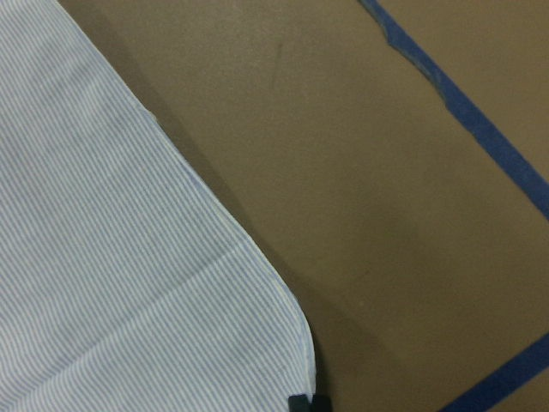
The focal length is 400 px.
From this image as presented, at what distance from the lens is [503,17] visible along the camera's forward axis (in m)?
0.181

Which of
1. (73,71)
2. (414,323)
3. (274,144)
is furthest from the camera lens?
(73,71)

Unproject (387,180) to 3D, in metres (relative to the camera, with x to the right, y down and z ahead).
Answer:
(0.050, -0.011, 0.179)

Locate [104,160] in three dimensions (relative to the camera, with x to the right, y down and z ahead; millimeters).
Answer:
(-88, -23, 204)

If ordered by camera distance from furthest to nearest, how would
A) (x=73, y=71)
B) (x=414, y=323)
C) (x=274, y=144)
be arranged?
(x=73, y=71)
(x=274, y=144)
(x=414, y=323)

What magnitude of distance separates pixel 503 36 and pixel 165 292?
0.196 metres

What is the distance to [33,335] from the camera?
0.194 meters

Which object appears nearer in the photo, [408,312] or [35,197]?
[408,312]

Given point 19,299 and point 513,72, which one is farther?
point 19,299

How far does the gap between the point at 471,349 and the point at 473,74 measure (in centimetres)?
12.0

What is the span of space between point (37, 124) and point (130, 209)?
75 mm

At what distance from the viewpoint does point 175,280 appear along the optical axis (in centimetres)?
18.8

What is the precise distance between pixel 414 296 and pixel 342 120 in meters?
0.086

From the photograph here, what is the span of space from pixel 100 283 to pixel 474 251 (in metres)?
0.173

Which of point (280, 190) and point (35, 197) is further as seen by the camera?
point (35, 197)

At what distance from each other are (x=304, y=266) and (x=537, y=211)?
0.101 metres

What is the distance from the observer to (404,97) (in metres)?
0.184

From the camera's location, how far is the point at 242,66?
0.658 ft

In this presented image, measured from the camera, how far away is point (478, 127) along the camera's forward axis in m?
0.176

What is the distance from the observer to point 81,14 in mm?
223

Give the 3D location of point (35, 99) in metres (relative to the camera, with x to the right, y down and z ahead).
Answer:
(-0.131, -0.057, 0.217)

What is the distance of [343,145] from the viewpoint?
185 millimetres

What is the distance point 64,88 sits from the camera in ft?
0.705
